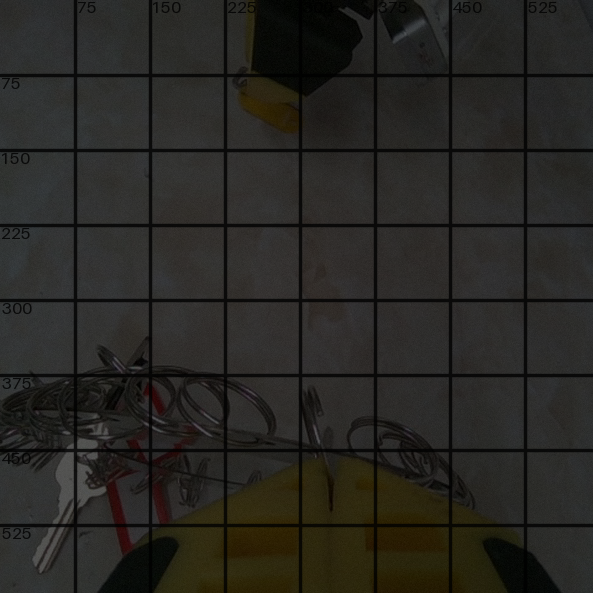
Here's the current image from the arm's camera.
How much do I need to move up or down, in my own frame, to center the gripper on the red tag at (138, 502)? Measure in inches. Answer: down: 4.3 in
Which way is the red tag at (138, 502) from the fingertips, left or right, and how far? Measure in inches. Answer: left: 3.5 in
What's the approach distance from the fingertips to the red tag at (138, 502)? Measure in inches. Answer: 3.7 in
